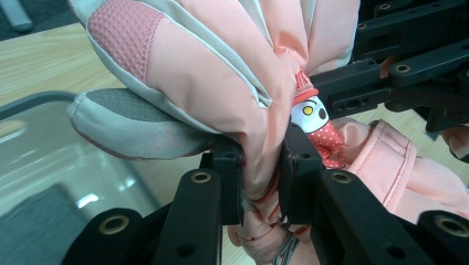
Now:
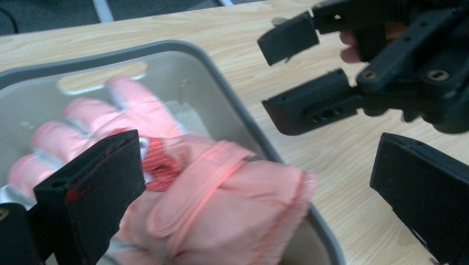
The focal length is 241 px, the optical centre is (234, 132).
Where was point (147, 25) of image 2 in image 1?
[36, 45]
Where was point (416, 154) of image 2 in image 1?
on the gripper
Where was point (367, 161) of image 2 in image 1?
hidden
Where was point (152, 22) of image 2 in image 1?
[42, 40]
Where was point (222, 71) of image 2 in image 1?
hidden
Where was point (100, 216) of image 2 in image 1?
on the gripper
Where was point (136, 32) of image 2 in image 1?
[22, 56]
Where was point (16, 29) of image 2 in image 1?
out of view
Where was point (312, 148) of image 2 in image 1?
hidden
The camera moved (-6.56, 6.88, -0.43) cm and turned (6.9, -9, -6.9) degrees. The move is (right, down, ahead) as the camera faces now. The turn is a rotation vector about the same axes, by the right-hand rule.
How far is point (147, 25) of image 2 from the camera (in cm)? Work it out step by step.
Same point in image 1: (36, 45)
Lens distortion: small
Without the rotation = (36, 45) rotated by (-6.9, 9, 6.9) degrees = (106, 66)
Parallax in x = 106 - 147 = -41 px
Pixels from centre = 106 - 234 = -128 px
Depth = (focal length * move right - pixels from centre * move ahead) / parallax = (241 * (-6.56) - (-128) * (-0.43)) / (-41) = (-1580.96 - 55.04) / (-41) = -1636 / (-41) = 39.9 cm
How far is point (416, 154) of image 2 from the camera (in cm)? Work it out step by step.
Same point in image 1: it moves with the camera, so can't triangulate
Estimated depth ≈ 7.2 cm
